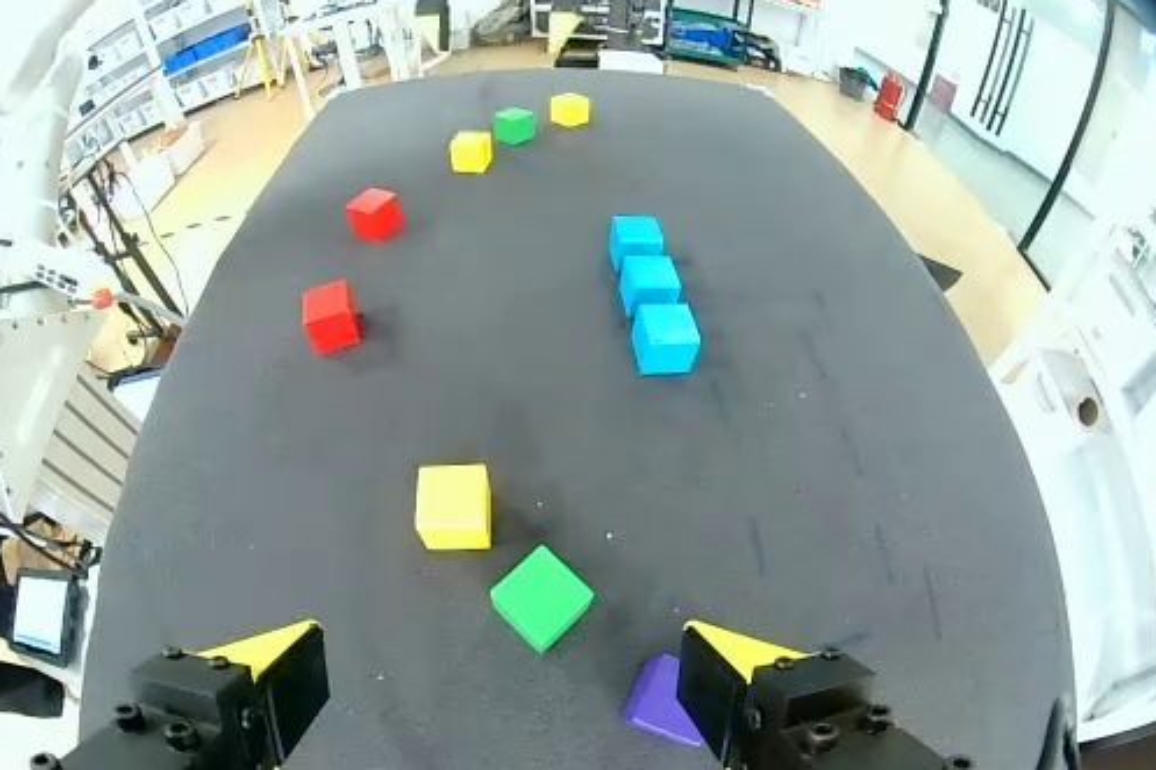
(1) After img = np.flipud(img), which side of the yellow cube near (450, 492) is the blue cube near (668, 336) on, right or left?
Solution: right
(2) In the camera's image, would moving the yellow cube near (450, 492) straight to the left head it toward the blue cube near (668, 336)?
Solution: no
